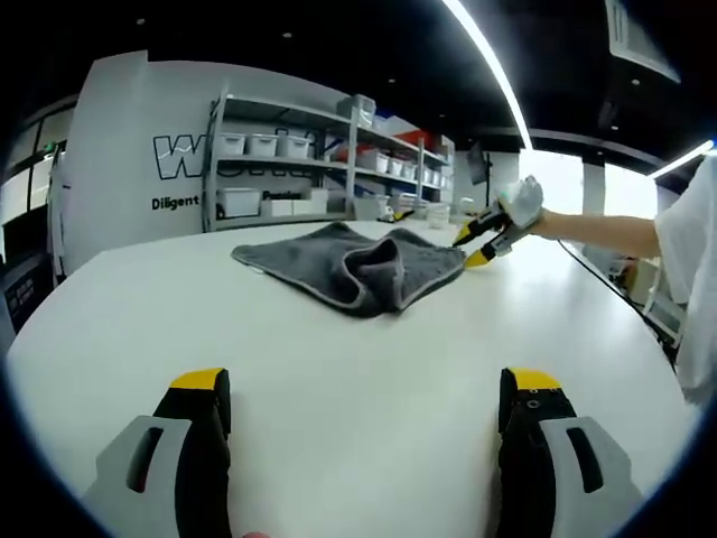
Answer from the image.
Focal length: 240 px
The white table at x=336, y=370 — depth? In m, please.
0.148 m, roughly.

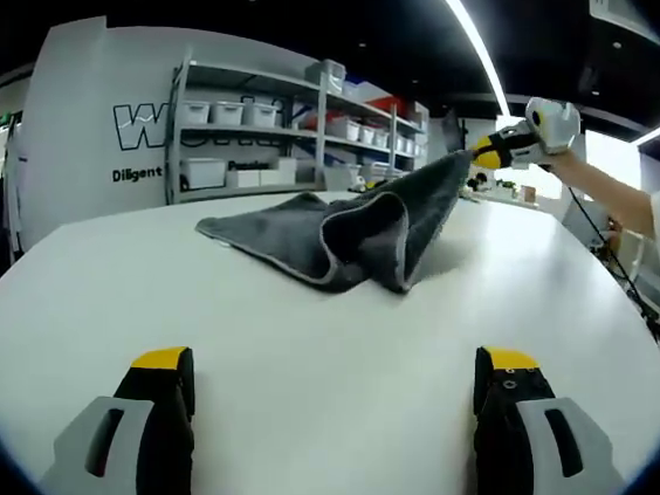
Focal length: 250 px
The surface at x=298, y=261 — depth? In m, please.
0.266 m, roughly.

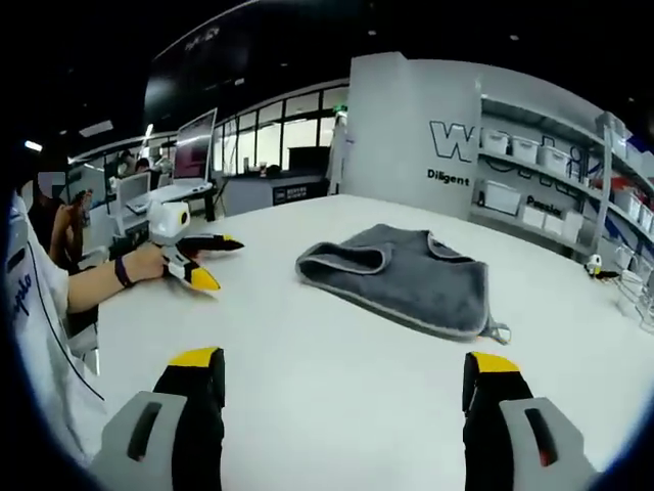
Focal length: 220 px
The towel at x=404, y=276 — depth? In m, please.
0.350 m, roughly.

